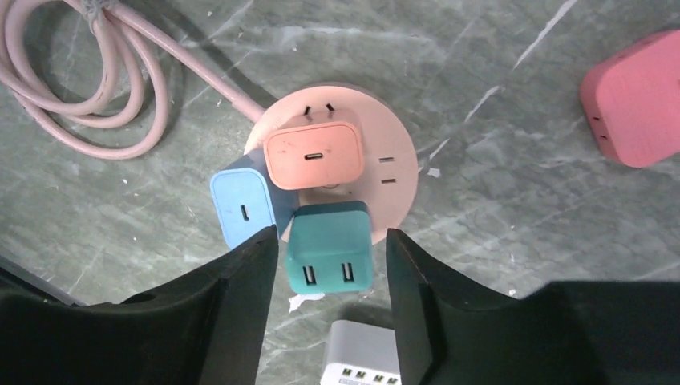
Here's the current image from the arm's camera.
If the robot turns its camera a little to the left, does the pink charger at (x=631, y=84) move toward the middle of the view? -> No
To keep the round pink socket hub from colliding with the pink charger, which sideways direction in the image should it not be moved, left or right? -> Right
Cropping slivers off the image's lower edge, which object is lost sooner, the blue charger block at (x=329, y=256) or the pink charger? -> The blue charger block
